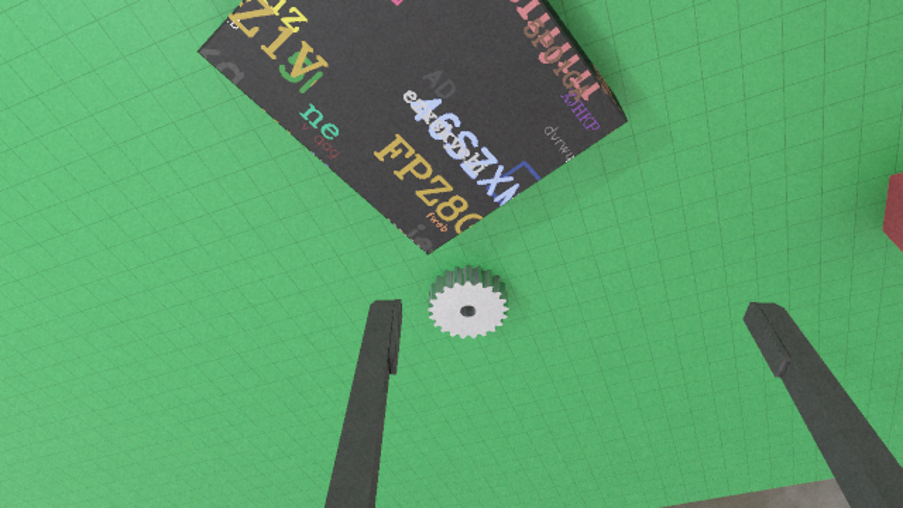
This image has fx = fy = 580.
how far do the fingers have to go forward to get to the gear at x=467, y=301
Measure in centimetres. 12.3 centimetres
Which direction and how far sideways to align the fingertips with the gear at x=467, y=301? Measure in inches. Left: 0.6 inches
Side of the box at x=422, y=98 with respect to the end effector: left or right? Left
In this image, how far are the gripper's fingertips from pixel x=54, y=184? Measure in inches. 9.4 inches
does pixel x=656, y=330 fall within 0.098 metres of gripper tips No
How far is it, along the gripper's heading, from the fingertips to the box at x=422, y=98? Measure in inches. 4.3 inches
